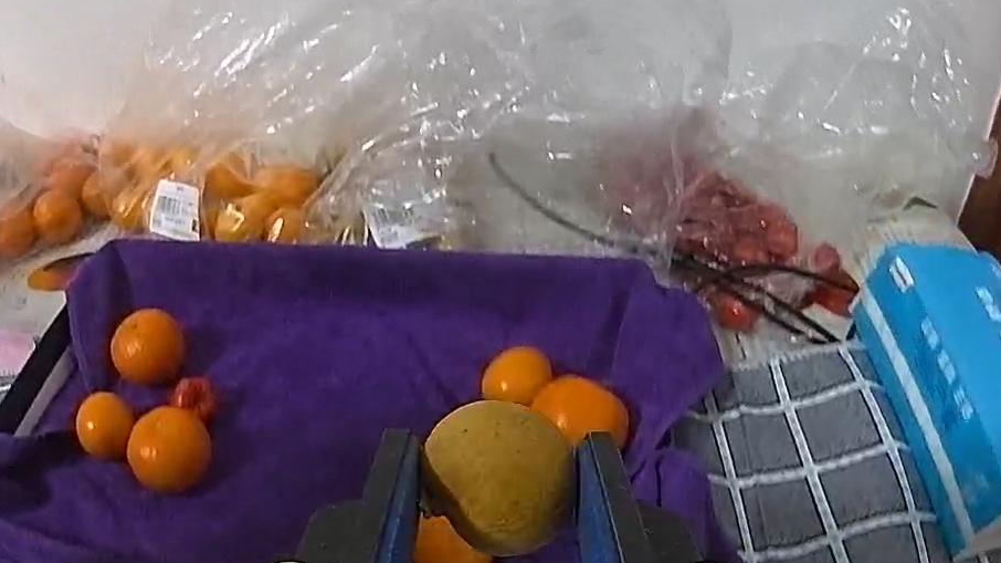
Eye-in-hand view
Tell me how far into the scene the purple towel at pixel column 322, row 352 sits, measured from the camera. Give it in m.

0.350 metres

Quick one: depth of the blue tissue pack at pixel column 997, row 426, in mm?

226 millimetres

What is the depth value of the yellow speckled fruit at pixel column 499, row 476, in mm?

107 millimetres

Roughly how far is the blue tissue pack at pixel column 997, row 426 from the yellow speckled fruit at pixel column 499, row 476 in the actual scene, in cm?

24.4 centimetres

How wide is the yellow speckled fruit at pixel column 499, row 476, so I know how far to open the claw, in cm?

2.4 centimetres

